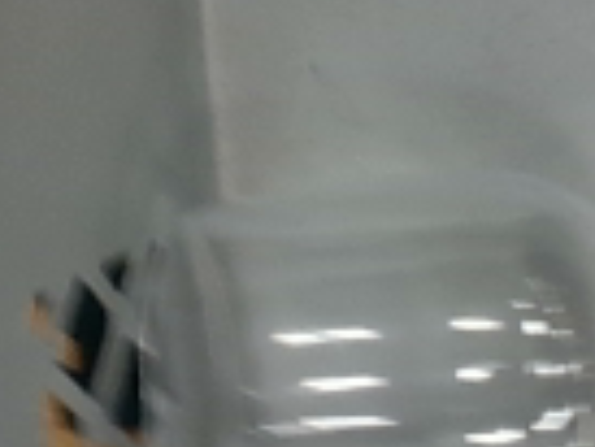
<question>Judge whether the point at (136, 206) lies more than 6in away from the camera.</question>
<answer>yep</answer>
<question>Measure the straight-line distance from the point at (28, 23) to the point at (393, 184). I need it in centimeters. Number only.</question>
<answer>9.9</answer>
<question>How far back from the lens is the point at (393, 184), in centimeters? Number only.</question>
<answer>31.4</answer>
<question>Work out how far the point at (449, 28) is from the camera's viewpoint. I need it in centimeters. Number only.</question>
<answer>30.2</answer>
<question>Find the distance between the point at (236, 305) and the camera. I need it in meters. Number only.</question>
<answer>0.300</answer>
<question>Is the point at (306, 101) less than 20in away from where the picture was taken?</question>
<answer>yep</answer>
